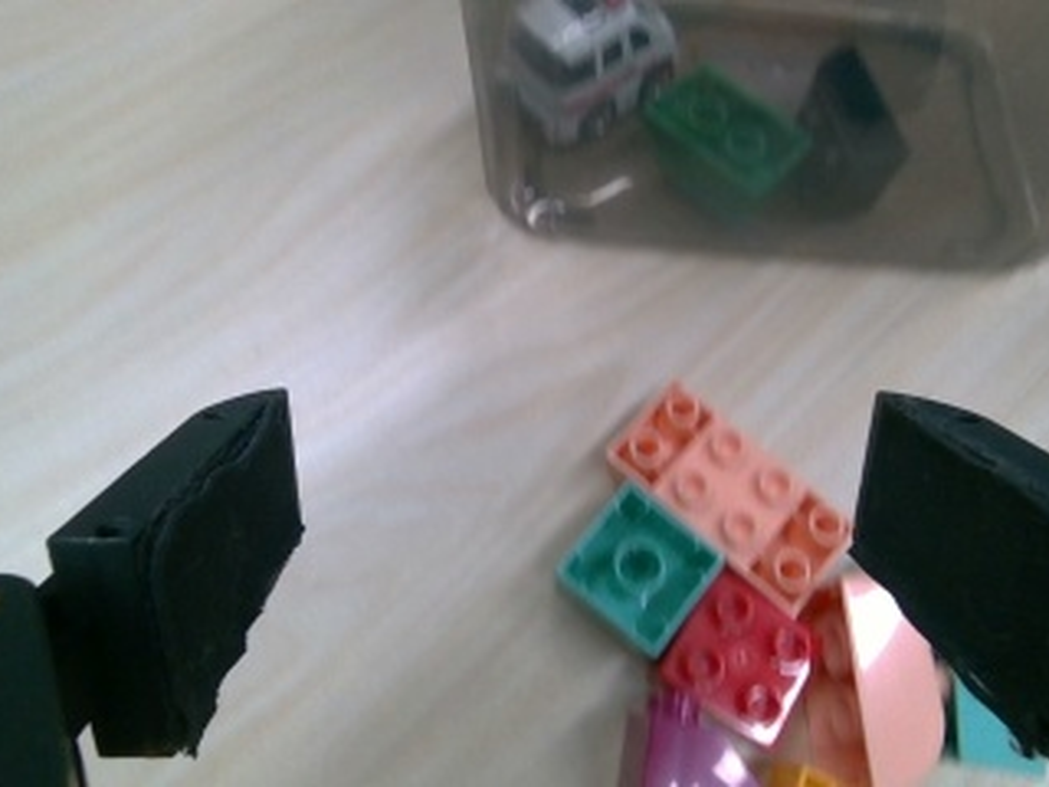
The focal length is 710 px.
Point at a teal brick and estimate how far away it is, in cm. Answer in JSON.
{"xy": [634, 568], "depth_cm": 18.7}
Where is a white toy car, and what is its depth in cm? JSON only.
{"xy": [585, 57], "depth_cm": 23.1}
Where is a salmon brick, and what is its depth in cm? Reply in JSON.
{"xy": [729, 483], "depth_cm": 19.4}
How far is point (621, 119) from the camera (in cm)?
26.0
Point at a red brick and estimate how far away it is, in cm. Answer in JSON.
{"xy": [732, 650], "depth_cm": 17.7}
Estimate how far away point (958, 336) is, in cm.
23.6
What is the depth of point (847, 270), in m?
0.24
